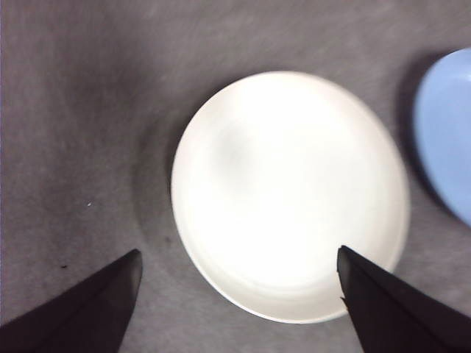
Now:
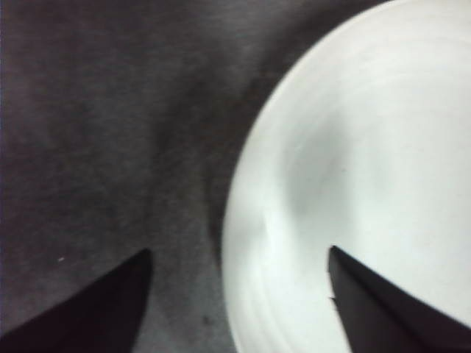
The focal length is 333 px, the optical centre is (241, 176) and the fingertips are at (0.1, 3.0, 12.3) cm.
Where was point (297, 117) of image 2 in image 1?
[208, 129]
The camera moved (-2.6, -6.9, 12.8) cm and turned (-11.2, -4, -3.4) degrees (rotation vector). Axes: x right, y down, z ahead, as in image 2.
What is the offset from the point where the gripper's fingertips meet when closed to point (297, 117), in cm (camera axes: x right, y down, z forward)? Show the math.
Match in image 1: (208, 129)
Lens distortion: small
With the camera's turn undone = (208, 129) rotated by (11.2, 4, 3.4) degrees = (235, 59)
Shift in x = 235 - 297 = -62 px
Pixels from centre = 235 - 241 = -6 px
Depth = (focal length · move right - pixels from centre · move ahead) / shift = (333 · (-2.6) - (-6) · 12.8) / (-62) = (-865.8 - (-76.8)) / (-62) = -789 / (-62) = 12.7 cm
Right of the camera = (x - centre x) · depth / focal length = (297 - 241) · 12.7 / 333 = 2.1 cm
Down from the camera = (y - centre y) · depth / focal length = (117 - 176) · 12.7 / 333 = -2.3 cm
From the fingertips = (right, down, depth) - fingertips = (2.1, -2.3, 12.7) - (0.1, 3.0, 12.3) = (2.0, -5.3, 0.4) cm
If I closed now, would that point be between the fingertips? no
